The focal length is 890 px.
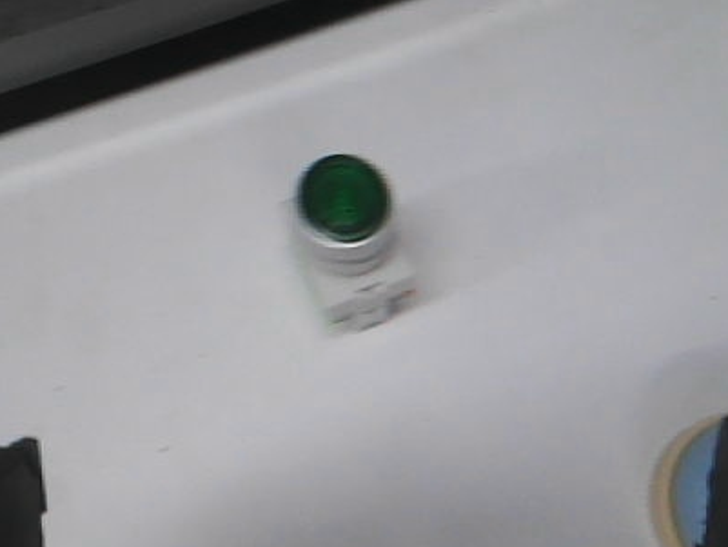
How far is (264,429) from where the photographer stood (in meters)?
0.288

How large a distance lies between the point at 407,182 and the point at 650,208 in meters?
0.087

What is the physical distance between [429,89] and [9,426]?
18.5cm

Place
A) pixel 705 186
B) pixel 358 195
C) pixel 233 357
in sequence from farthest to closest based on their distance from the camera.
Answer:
pixel 705 186, pixel 233 357, pixel 358 195

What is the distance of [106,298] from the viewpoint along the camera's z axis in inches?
11.79

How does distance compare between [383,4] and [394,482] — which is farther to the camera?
[383,4]

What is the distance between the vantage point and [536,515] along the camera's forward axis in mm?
282

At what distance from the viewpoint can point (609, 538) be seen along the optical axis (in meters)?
0.280

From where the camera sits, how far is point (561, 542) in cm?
28.0

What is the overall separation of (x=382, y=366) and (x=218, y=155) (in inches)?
3.76

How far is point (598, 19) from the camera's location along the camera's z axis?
1.125 feet

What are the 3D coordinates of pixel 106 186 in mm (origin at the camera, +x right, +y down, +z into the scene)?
(-90, -30, 313)

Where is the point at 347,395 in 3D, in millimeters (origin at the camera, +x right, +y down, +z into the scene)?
(-5, 40, 292)

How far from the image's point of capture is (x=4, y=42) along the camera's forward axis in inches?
10.36

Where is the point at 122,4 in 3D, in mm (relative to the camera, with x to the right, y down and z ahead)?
(-71, -79, 266)

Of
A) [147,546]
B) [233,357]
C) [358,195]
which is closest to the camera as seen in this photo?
[358,195]

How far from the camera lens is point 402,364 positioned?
11.67 inches

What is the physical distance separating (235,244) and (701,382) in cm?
16.5

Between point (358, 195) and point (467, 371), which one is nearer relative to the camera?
point (358, 195)

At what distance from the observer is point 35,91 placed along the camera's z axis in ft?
1.048

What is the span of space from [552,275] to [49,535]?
0.184m

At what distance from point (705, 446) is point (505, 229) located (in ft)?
0.317

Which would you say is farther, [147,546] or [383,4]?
[383,4]
